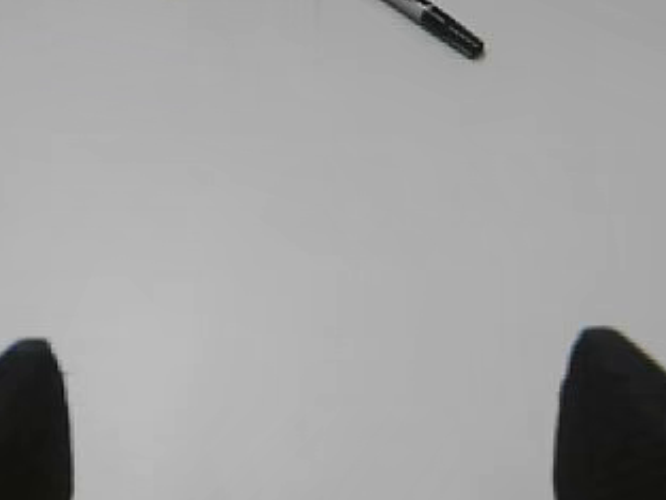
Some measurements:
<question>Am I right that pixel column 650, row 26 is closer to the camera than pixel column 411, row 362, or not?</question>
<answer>no</answer>
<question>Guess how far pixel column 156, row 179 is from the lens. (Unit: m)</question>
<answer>It's about 0.398 m away.</answer>
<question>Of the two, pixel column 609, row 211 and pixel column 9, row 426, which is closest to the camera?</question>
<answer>Should be pixel column 9, row 426.</answer>
